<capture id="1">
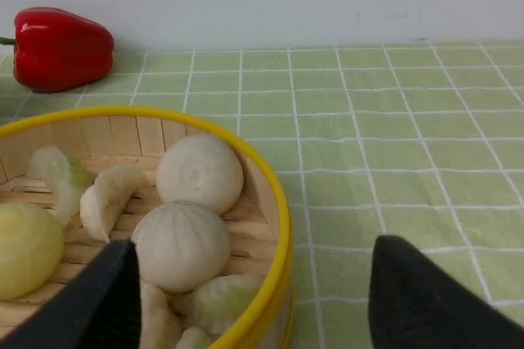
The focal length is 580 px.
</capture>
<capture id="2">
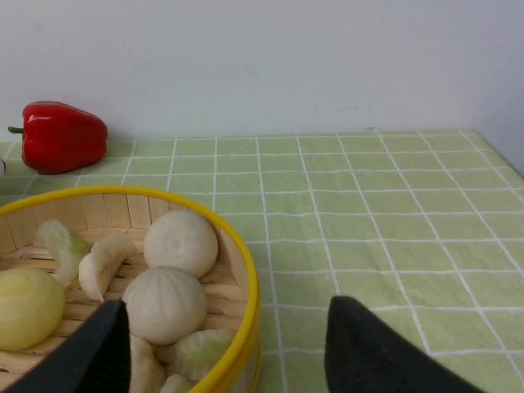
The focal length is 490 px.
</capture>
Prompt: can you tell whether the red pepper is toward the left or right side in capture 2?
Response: Left.

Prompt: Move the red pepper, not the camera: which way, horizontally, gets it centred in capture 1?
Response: Right.

